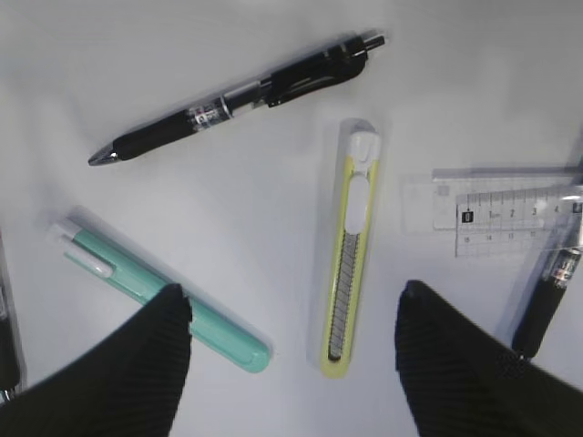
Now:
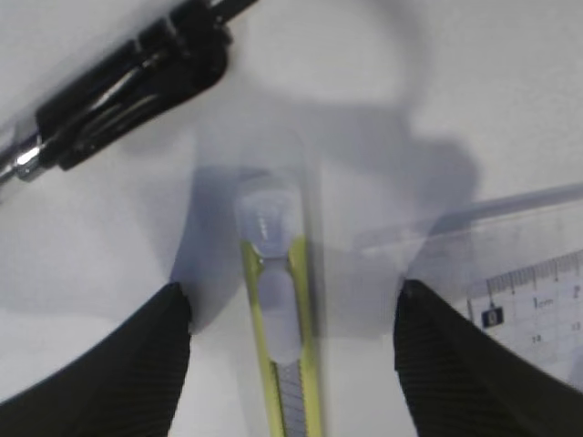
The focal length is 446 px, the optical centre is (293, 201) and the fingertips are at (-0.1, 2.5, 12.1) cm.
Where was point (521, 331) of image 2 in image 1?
[481, 230]
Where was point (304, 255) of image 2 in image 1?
[377, 171]
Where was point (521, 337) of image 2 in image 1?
[480, 234]
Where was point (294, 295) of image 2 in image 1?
[368, 195]
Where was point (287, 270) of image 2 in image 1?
[367, 179]
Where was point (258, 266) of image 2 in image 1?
[352, 172]
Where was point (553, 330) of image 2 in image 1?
[498, 234]
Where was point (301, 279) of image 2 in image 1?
[372, 185]
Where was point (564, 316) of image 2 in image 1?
[505, 226]
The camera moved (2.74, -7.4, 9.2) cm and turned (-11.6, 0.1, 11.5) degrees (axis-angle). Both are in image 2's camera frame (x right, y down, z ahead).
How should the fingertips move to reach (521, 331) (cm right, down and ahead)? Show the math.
Same point in image 1: (481, 230)
Lens distortion: small
Without the rotation = (481, 230) rotated by (11.6, -0.1, -11.5) degrees = (476, 101)
Parallax in y = 101 - 331 = -230 px
Pixels from centre = 101 - 201 = -100 px
Depth = (focal length × move down - pixels from centre × move ahead) / parallax = (446 × (-7.4) - (-100) × 9.2) / (-230) = (-3300.4 - (-920)) / (-230) = -2380.4 / (-230) = 10.3 cm
Right of the camera = (x - centre x) × depth / focal length = (521 - 293) × 10.3 / 446 = 5.3 cm
Down from the camera = (y - centre y) × depth / focal length = (331 - 201) × 10.3 / 446 = 3.0 cm
From the fingertips = (right, down, depth) - fingertips = (5.3, 3.0, 10.3) - (-0.1, 2.5, 12.1) = (5.4, 0.5, -1.8) cm
Between the fingers? no
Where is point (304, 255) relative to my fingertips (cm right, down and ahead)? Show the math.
Same point in image 1: (377, 171)
Lens distortion: small
Without the rotation = (377, 171) rotated by (11.6, -0.1, -11.5) degrees = (362, 61)
Parallax in y = 61 - 255 = -194 px
Pixels from centre = 61 - 201 = -140 px
Depth = (focal length × move down - pixels from centre × move ahead) / parallax = (446 × (-7.4) - (-140) × 9.2) / (-194) = (-3300.4 - (-1288)) / (-194) = -2012.4 / (-194) = 10.4 cm
Right of the camera = (x - centre x) × depth / focal length = (304 - 293) × 10.4 / 446 = 0.3 cm
Down from the camera = (y - centre y) × depth / focal length = (255 - 201) × 10.4 / 446 = 1.3 cm
From the fingertips = (right, down, depth) - fingertips = (0.3, 1.3, 10.4) - (-0.1, 2.5, 12.1) = (0.4, -1.2, -1.7) cm
Between the fingers? no
